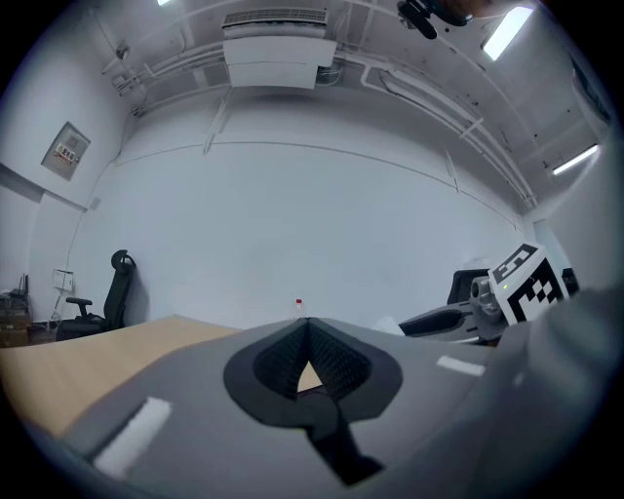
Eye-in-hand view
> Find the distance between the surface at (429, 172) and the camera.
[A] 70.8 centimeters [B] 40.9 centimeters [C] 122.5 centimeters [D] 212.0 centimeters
[C]
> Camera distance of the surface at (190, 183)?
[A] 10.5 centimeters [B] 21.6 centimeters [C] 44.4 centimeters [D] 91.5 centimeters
[D]
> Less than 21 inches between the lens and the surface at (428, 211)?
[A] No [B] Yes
[A]
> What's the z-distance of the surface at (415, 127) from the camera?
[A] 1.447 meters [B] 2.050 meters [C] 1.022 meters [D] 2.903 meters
[A]
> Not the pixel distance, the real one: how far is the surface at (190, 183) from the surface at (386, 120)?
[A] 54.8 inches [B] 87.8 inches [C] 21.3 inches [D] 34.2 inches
[B]
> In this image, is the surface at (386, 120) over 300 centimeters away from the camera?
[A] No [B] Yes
[A]
